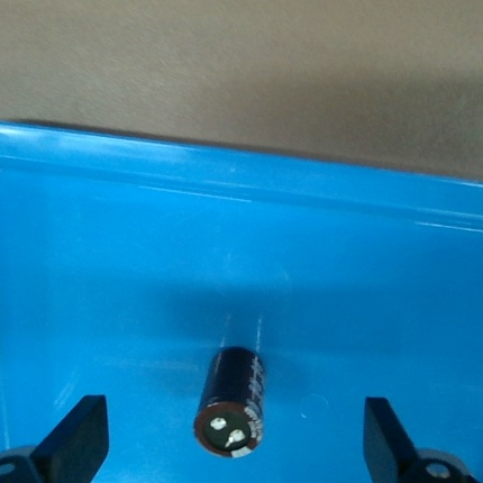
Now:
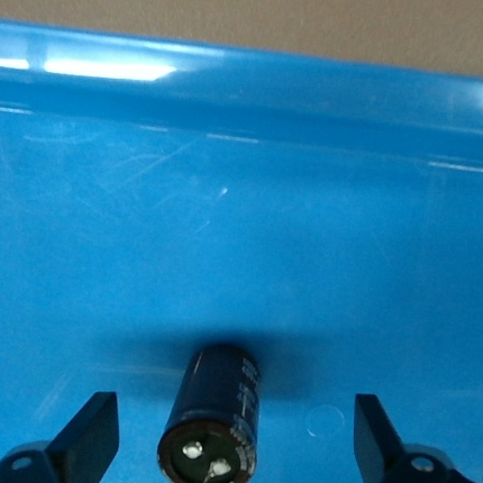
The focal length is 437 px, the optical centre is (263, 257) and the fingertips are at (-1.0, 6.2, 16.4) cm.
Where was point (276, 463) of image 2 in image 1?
[277, 433]
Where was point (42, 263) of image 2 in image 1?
[101, 287]
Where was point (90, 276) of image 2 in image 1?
[136, 297]
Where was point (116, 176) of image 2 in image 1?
[159, 226]
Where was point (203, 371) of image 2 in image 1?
[223, 368]
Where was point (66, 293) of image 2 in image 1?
[119, 309]
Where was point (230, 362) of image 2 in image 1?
[243, 362]
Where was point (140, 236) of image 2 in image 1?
[176, 268]
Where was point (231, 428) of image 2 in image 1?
[244, 408]
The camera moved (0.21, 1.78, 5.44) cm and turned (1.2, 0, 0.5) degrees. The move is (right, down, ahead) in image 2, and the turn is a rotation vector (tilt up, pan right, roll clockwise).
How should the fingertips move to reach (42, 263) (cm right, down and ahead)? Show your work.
Match in image 1: (101, 287)
Lens distortion: small
Without the rotation = (101, 287) rotated by (-1.2, 0, -0.5) degrees = (101, 298)
Shift in x = 101 − 42 = 59 px
Pixels from centre = 101 − 263 = -162 px
Depth = (focal length × move right − pixels from centre × move ahead) / shift = (437 × 0.21 − (-162) × 5.44) / 59 = (91.77 − (-881.28)) / 59 = 973.05 / 59 = 16.5 cm
Right of the camera = (x − centre x) × depth / focal length = (42 − 263) × 16.5 / 437 = -8.3 cm
Down from the camera = (y − centre y) × depth / focal length = (263 − 257) × 16.5 / 437 = 0.2 cm
From the fingertips = (right, down, depth) − fingertips = (-8.3, 0.2, 16.5) − (-1.0, 6.2, 16.4) = (-7.3, -6.0, 0.1) cm
Between the fingers? no
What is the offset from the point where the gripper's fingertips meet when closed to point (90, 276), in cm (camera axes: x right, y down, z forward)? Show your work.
Match in image 1: (136, 297)
Lens distortion: small
Without the rotation = (136, 297) rotated by (-1.2, 0, -0.5) degrees = (136, 307)
Shift in x = 136 − 90 = 46 px
Pixels from centre = 136 − 263 = -127 px
Depth = (focal length × move right − pixels from centre × move ahead) / shift = (437 × 0.21 − (-127) × 5.44) / 46 = (91.77 − (-690.88)) / 46 = 782.65 / 46 = 17.0 cm
Right of the camera = (x − centre x) × depth / focal length = (90 − 263) × 17.0 / 437 = -6.7 cm
Down from the camera = (y − centre y) × depth / focal length = (276 − 257) × 17.0 / 437 = 0.7 cm
From the fingertips = (right, down, depth) − fingertips = (-6.7, 0.7, 17.0) − (-1.0, 6.2, 16.4) = (-5.7, -5.5, 0.6) cm
Between the fingers? no
